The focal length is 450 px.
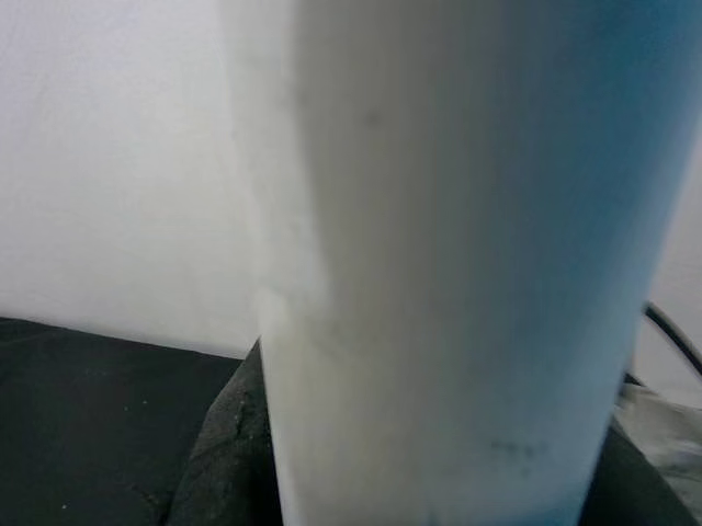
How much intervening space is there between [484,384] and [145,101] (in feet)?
1.131

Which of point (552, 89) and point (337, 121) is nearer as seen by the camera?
point (552, 89)

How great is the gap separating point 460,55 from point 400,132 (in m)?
0.014

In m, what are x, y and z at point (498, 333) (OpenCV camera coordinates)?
(0.023, 0.011, 0.073)

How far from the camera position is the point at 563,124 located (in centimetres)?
7.8

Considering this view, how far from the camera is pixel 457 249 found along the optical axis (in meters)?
0.070

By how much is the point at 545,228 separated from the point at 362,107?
0.134 feet

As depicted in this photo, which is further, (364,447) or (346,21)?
(346,21)

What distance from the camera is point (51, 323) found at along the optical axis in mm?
491

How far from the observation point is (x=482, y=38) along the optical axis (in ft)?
0.213

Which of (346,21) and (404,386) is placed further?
(346,21)

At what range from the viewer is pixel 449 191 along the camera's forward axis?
69 mm

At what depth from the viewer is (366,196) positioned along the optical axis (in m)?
0.081

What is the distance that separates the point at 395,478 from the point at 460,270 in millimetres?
34

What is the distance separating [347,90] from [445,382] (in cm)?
6.2

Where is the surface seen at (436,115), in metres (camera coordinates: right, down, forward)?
(0.012, -0.023, 0.069)

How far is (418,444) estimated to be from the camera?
0.230 feet

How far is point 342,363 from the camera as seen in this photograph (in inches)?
3.43

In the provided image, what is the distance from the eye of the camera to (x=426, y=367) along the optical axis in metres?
0.072

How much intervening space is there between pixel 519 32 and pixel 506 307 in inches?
1.65

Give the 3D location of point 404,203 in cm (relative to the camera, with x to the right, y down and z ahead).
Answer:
(0.7, -1.0, 7.2)
